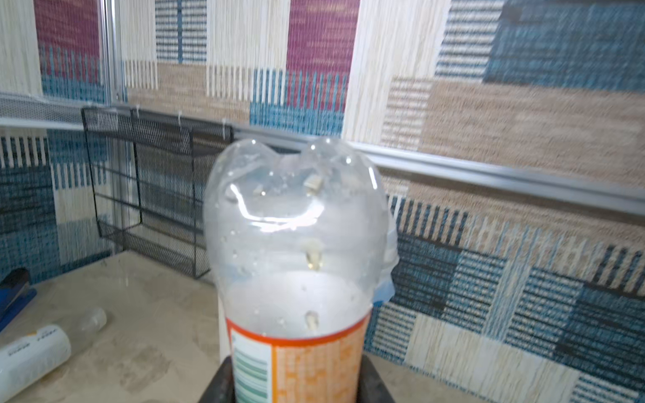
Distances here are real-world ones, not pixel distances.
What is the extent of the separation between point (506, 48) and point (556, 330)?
1.404 ft

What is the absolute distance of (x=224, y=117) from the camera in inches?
25.43

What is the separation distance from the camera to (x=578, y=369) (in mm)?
496

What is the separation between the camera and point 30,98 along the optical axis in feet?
1.838

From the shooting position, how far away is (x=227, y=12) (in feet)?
1.929

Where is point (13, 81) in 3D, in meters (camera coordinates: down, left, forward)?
(-0.237, 0.652, 0.550)

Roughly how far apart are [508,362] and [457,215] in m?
0.263

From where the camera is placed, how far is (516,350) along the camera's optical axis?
1.717 ft

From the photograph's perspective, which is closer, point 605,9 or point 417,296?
point 605,9

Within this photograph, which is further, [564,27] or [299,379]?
[564,27]

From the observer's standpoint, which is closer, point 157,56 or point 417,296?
point 417,296

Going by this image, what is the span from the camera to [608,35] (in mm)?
418

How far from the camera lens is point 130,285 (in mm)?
644

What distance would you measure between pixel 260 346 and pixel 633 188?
0.548 m

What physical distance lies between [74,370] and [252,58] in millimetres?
619

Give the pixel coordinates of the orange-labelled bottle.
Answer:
[294, 237]

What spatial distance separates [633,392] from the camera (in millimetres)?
475

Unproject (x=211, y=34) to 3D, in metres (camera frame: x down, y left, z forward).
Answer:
(-0.336, 0.243, 0.611)
